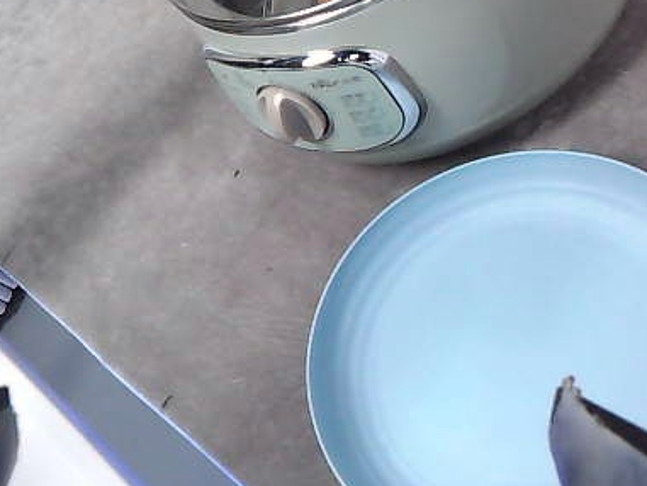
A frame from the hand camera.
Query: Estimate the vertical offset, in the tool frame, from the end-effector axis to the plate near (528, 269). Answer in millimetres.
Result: 69 millimetres down
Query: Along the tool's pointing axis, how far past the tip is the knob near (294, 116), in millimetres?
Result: 270 millimetres
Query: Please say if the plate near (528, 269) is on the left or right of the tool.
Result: right
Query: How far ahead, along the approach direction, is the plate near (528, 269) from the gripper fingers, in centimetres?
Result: 23.5 centimetres
